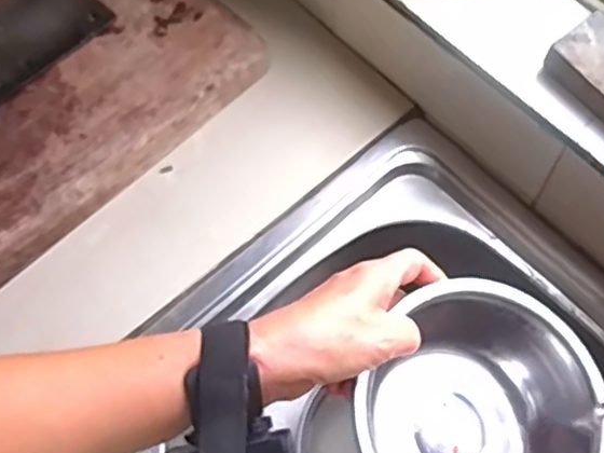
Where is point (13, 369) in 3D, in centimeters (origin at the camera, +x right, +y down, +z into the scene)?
(-13.3, 6.6, 33.1)

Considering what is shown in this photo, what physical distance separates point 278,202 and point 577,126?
244 millimetres

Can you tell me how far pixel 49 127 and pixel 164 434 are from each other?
0.337 meters

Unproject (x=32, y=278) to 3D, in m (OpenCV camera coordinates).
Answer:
(-0.212, 0.042, 0.570)

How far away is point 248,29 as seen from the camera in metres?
0.641

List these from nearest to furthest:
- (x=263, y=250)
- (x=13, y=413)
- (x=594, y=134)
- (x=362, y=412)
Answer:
(x=13, y=413), (x=362, y=412), (x=594, y=134), (x=263, y=250)

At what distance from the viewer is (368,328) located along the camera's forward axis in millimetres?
374

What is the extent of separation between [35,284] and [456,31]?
0.392m

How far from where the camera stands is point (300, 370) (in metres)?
0.355

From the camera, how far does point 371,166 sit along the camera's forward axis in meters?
0.620

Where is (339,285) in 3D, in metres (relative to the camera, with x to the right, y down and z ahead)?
(0.021, 0.032, 0.385)

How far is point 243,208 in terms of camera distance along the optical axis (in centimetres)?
59.6

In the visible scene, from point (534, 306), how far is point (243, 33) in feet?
1.174

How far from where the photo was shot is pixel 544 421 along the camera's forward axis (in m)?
0.446

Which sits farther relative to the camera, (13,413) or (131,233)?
(131,233)

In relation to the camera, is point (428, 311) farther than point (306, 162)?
No

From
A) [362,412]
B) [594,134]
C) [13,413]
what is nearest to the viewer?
[13,413]

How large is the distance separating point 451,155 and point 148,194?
0.269 m

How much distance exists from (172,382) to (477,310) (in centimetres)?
20.0

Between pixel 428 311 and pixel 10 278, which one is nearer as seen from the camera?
pixel 428 311

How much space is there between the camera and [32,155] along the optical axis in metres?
0.586

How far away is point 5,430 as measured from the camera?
316 millimetres

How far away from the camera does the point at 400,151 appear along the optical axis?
627 millimetres
